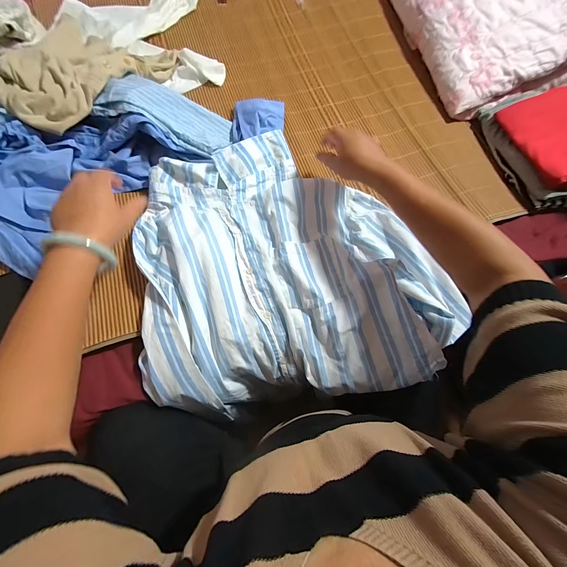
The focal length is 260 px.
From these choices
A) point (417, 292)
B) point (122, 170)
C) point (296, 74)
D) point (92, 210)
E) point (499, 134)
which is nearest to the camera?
point (92, 210)

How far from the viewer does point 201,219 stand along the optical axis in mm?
472

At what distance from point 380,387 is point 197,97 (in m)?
0.739

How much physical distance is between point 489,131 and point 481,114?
0.159 ft

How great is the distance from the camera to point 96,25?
0.640m

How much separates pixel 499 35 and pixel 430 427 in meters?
0.863

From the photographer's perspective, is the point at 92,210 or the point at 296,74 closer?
the point at 92,210

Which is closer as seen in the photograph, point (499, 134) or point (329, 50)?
point (499, 134)

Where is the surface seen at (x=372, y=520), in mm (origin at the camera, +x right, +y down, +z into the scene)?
(72, 191, 207)

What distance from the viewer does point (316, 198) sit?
1.665ft

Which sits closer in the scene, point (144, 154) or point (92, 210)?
point (92, 210)

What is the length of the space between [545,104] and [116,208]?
864 mm

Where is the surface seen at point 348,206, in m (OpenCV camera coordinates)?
(0.131, -0.154, 0.518)

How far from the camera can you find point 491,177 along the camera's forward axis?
55.5 cm

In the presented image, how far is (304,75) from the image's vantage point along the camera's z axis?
0.667m

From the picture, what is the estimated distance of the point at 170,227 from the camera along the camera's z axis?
442mm

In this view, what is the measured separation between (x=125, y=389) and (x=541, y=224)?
0.838m

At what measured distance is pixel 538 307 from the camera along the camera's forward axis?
9.76 inches

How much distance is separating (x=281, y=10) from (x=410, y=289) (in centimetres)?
87.1

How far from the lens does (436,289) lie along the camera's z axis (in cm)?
44.6

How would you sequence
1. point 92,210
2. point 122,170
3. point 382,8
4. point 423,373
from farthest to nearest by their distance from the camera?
1. point 382,8
2. point 122,170
3. point 423,373
4. point 92,210

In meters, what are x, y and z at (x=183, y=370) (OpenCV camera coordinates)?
(-0.154, 0.134, 0.397)

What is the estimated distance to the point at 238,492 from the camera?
0.835 feet
